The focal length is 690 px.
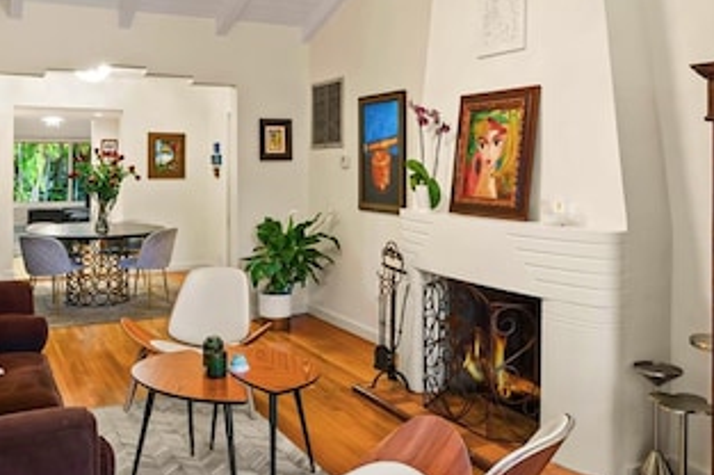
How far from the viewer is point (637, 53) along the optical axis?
3.27 m

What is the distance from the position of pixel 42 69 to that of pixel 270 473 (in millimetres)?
3961

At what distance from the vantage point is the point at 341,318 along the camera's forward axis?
6.13 m

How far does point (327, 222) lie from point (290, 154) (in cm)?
78

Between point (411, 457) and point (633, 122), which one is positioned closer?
point (411, 457)

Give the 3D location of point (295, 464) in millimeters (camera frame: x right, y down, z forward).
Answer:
(-309, 1089, 3362)

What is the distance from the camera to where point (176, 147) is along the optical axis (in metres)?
9.09

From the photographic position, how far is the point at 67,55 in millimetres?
5430

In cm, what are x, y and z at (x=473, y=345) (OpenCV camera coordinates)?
(66, 62, 413)

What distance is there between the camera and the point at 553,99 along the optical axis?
3.43 meters

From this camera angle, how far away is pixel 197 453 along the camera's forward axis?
3421 mm

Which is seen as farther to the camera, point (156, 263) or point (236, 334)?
point (156, 263)

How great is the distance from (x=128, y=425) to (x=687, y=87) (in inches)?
129

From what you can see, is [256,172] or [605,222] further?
[256,172]

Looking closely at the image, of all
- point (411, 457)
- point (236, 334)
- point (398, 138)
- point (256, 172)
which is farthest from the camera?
point (256, 172)

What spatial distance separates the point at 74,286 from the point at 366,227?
11.8 ft

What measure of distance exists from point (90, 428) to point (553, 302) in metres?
2.29

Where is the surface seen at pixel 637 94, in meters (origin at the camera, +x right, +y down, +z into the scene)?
(1.26, -0.65, 3.25)

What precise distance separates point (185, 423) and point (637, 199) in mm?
2575

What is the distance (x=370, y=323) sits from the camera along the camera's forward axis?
571 cm

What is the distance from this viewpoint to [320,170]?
6.41m

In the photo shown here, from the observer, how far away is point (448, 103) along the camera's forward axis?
4.11 meters

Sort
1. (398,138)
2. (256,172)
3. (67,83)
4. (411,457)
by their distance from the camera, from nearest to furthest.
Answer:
1. (411,457)
2. (398,138)
3. (256,172)
4. (67,83)
